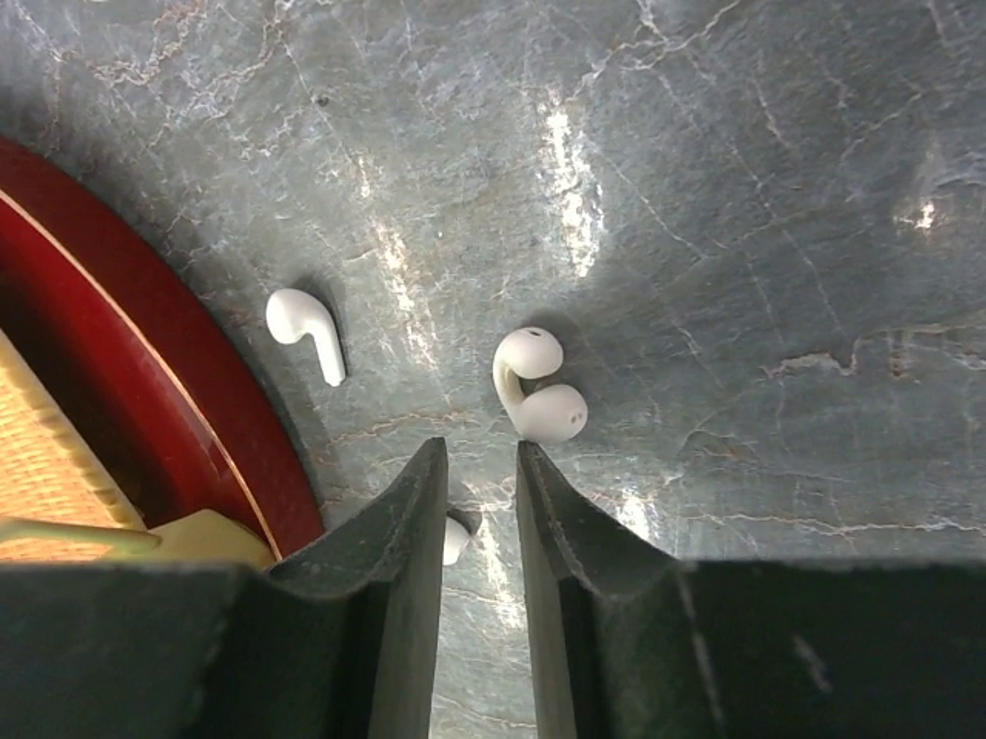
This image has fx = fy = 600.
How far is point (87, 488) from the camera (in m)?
0.241
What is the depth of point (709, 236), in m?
0.114
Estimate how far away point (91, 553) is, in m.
0.211
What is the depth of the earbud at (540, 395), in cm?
14.7
